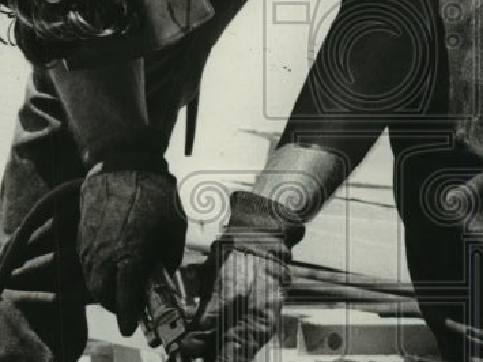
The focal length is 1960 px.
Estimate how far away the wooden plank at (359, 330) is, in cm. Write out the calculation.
Opposite edges: (282, 330), (432, 334)
Actual size ≈ 31.6 cm
Size in the image = √((432 - 282)² + (334 - 330)²) = 150 px
Distance = focal length × actual size / size in the image = 1960 × 31.6 / 150 = 412.9 cm
